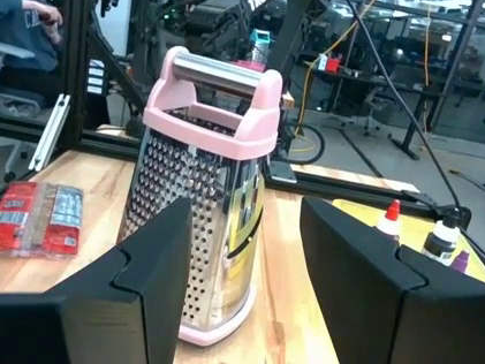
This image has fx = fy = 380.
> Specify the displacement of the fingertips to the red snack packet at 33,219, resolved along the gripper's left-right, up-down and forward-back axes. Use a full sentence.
The hand-frame displacement from the fingertips to the red snack packet at 33,219 is 0.24 m left, 0.19 m down and 0.31 m forward.
